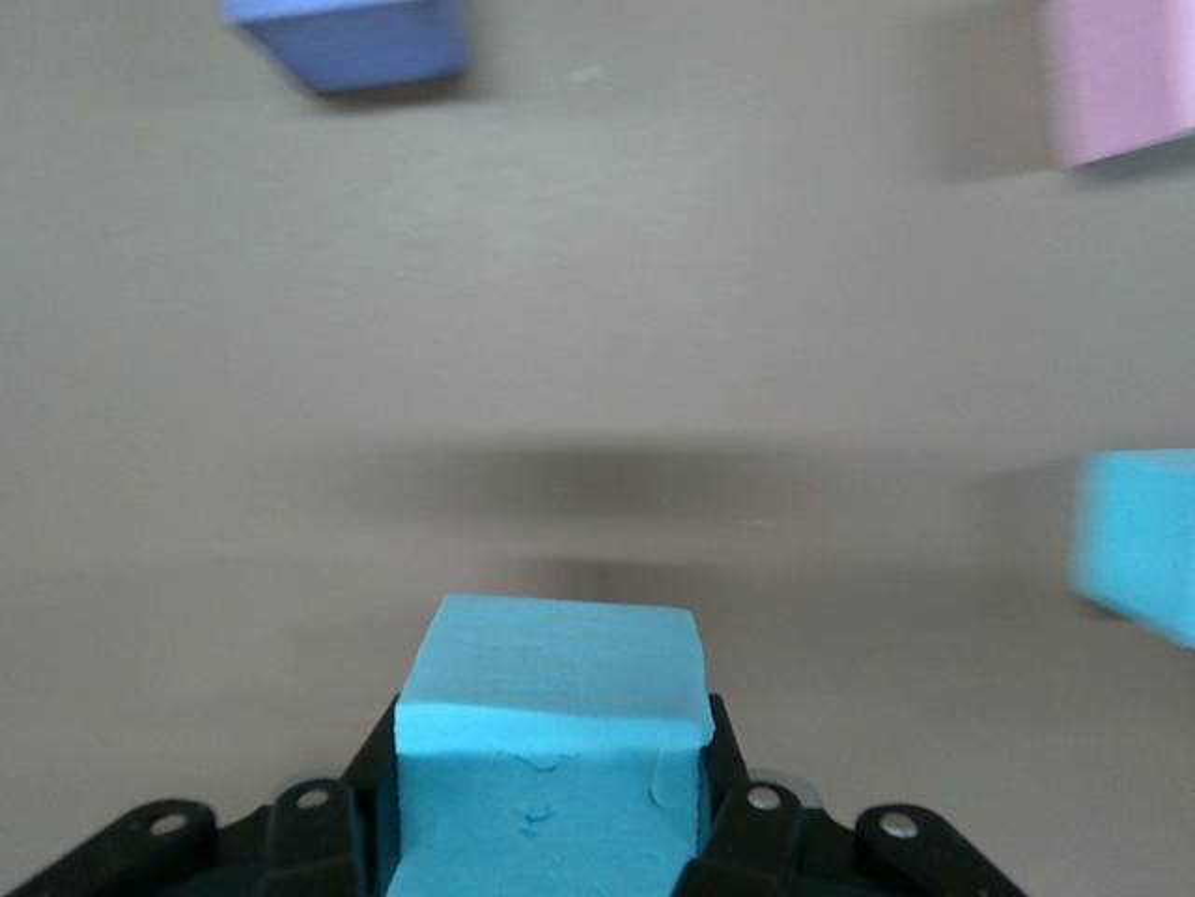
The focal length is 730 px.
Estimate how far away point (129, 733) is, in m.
0.293
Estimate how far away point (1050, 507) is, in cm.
29.2
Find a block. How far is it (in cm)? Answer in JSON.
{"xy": [553, 724], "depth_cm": 13.2}
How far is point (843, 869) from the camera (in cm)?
10.4
